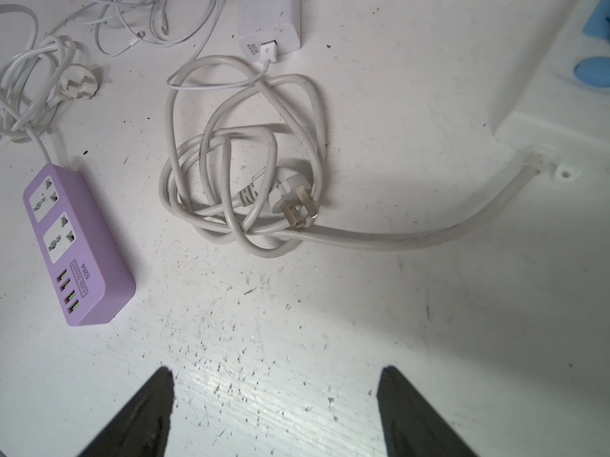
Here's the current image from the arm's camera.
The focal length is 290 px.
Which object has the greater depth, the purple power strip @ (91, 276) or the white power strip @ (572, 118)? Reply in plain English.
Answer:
The purple power strip is the farther one.
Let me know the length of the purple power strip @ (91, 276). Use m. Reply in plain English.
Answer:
I make the purple power strip @ (91, 276) about 0.162 m.
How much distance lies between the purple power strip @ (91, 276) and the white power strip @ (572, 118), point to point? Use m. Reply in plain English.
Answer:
About 0.336 m, straight-line.
